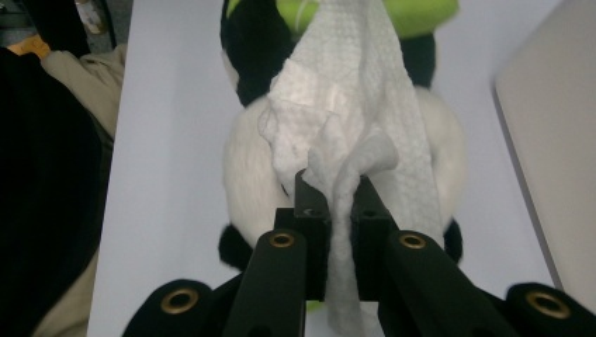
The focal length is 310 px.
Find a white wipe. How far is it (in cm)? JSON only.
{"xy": [342, 124], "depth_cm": 9.7}
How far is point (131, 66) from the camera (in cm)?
26.6
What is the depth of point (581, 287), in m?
0.207
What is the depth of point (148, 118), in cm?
24.8
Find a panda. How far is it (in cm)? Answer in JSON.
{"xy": [259, 42], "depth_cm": 16.2}
